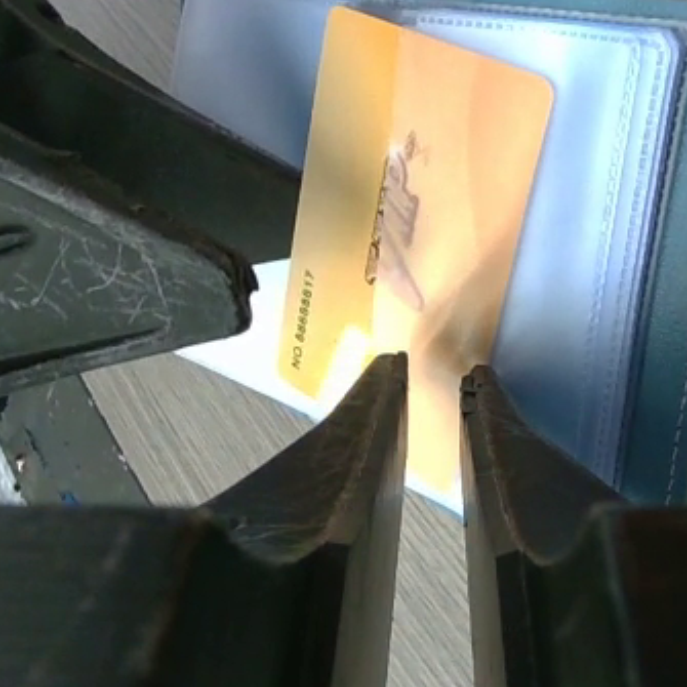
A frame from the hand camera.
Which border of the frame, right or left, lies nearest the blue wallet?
Right.
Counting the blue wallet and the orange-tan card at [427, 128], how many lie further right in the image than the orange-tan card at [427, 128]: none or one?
One.
